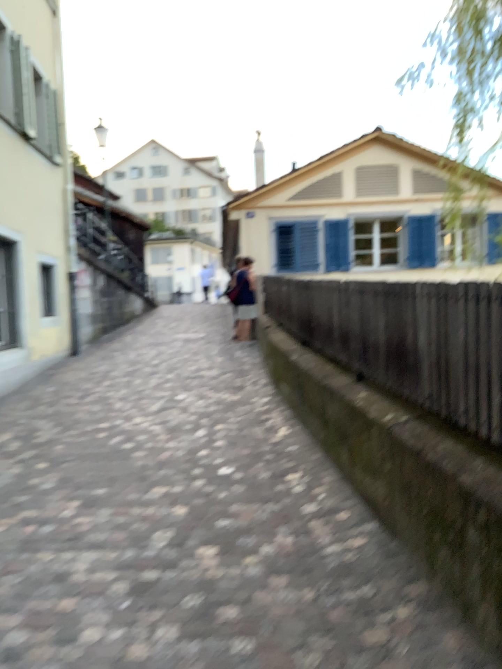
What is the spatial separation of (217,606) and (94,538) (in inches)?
34.4

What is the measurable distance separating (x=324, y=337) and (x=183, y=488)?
5.74ft

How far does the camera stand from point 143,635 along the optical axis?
84.4 inches

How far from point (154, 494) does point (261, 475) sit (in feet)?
2.37

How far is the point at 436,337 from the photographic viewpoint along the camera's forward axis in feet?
7.98

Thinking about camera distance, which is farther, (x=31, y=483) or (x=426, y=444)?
(x=31, y=483)

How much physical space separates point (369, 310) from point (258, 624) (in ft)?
6.08

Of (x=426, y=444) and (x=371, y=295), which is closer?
(x=426, y=444)

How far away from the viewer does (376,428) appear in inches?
116

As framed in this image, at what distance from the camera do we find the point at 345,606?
7.55 feet

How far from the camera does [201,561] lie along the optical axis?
2.67m

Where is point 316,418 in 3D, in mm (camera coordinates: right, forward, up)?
(529, 4473, -724)

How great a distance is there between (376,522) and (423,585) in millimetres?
601

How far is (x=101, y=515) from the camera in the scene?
3.16m

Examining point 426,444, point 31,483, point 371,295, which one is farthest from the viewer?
point 31,483

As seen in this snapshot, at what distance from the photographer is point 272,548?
9.15 feet

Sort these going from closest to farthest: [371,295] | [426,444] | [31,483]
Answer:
[426,444] → [371,295] → [31,483]

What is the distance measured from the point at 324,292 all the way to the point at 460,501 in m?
2.48

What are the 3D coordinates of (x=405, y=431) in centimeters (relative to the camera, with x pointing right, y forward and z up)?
(72, 260, -48)

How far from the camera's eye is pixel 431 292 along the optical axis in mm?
2473

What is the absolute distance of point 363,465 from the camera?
3.19m

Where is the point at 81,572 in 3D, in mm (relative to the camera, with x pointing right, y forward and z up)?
(-771, 2568, -1121)
